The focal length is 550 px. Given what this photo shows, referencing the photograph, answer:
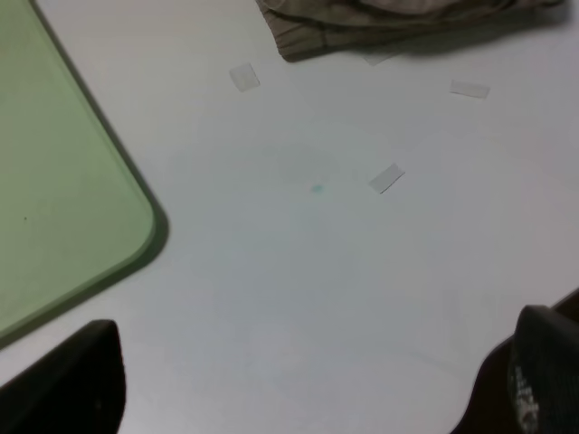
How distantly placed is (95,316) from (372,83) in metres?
0.28

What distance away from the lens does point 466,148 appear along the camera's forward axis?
419 millimetres

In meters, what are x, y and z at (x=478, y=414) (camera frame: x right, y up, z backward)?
(0.111, -0.117, -0.325)

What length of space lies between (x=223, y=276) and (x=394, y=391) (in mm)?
136

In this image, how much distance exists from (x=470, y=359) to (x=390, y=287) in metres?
0.07

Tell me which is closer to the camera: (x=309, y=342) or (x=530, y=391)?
(x=530, y=391)

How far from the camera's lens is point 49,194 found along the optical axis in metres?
0.43

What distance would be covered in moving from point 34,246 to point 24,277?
2.4cm

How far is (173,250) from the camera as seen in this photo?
400 millimetres

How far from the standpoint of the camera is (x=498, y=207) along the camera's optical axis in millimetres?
392

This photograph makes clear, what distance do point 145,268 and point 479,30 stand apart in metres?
0.34

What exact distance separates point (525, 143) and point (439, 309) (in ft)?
0.50

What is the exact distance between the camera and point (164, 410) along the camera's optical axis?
34.4 cm

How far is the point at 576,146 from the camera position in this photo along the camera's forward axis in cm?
41.0

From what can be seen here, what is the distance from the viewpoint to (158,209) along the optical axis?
1.373 feet

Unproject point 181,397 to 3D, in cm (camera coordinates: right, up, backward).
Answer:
(-6.7, -11.5, -34.7)

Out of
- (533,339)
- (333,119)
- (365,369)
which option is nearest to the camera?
(533,339)

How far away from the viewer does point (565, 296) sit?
35.6 centimetres

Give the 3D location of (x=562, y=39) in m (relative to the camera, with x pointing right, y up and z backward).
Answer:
(0.229, 0.146, -0.465)

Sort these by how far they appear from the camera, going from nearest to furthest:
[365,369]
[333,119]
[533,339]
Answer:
[533,339], [365,369], [333,119]

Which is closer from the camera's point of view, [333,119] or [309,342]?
[309,342]

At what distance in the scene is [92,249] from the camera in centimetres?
40.2

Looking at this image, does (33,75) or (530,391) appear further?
(33,75)
